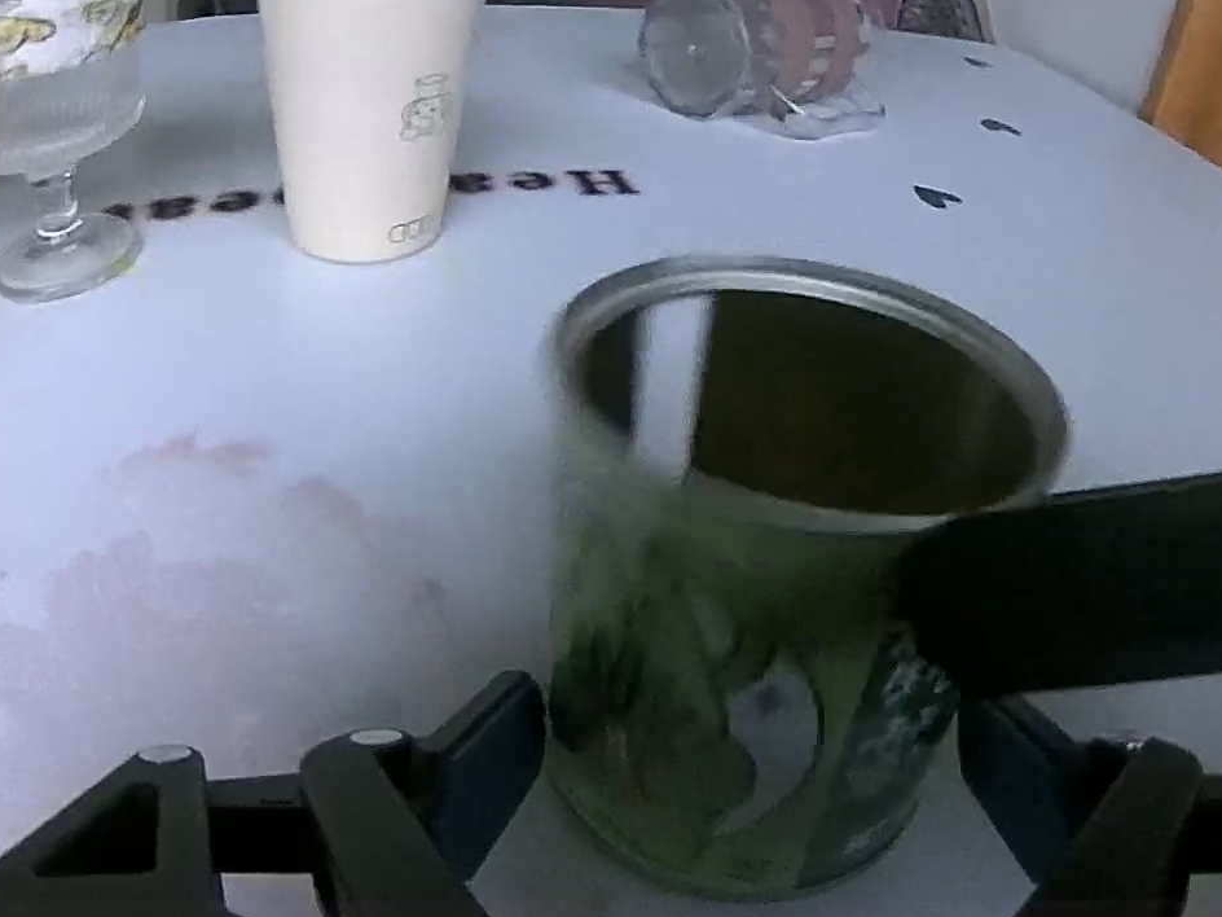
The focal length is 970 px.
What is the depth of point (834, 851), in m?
0.139
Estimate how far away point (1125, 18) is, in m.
0.697
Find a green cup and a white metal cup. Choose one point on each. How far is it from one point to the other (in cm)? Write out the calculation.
Green cup: pixel (764, 425), depth ≈ 15.2 cm
White metal cup: pixel (368, 16), depth ≈ 23.5 cm
Difference in the image plane ≈ 16.2 cm
Depth difference = 23.5 - 15.2 = 8.3 cm
Straight-line distance = √(difference in the image plane² + depth difference²) = √(16.2² + 8.3²) = 18.2 cm
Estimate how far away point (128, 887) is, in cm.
6.5
